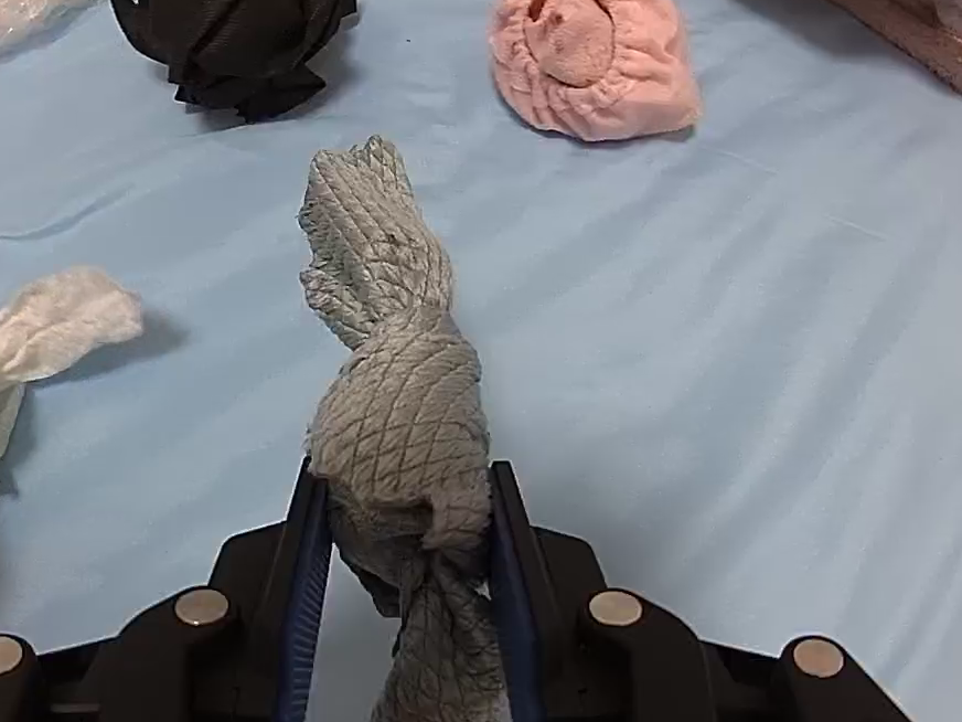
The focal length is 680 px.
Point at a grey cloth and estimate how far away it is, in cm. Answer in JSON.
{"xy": [402, 442], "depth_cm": 11.0}
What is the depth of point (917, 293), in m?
0.235
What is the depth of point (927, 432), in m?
0.201
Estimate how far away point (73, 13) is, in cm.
35.2
